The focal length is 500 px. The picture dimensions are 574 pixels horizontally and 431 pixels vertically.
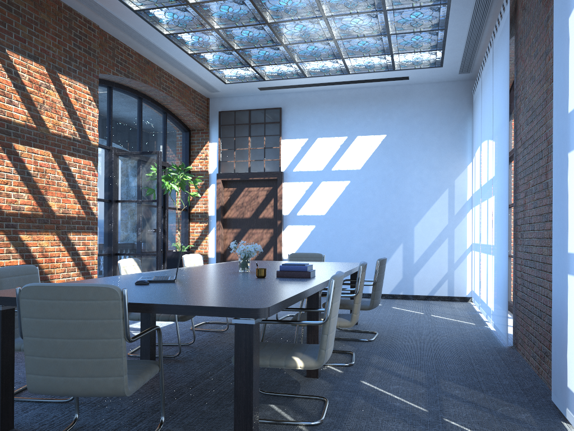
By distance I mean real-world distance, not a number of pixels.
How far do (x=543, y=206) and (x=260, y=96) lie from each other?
6.98 metres

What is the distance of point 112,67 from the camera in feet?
23.3

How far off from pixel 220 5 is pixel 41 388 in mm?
5194

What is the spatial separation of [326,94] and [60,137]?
5268 millimetres

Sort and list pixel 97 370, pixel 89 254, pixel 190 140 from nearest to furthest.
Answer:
1. pixel 97 370
2. pixel 89 254
3. pixel 190 140

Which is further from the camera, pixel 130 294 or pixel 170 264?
pixel 170 264

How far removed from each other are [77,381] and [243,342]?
0.83 meters

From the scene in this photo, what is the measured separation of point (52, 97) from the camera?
5.91 meters

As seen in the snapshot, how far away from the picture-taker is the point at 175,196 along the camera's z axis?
9.89 meters

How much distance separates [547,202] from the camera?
391cm

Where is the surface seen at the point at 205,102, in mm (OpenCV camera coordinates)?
(-1667, -2714, 10153)

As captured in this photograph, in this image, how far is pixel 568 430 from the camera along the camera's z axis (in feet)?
9.83

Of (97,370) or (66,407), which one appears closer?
(97,370)

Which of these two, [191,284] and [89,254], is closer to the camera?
[191,284]

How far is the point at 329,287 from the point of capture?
302 cm

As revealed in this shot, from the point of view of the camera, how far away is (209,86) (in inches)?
371

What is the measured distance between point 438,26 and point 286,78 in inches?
121

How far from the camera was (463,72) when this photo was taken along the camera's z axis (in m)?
8.49

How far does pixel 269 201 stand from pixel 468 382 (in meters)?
6.55

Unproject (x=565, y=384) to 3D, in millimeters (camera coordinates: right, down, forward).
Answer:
(1752, 936, 3127)

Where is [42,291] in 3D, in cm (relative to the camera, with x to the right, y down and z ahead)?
(-117, 27, 238)

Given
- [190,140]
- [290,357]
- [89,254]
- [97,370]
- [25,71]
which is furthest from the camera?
[190,140]

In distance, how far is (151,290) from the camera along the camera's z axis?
122 inches
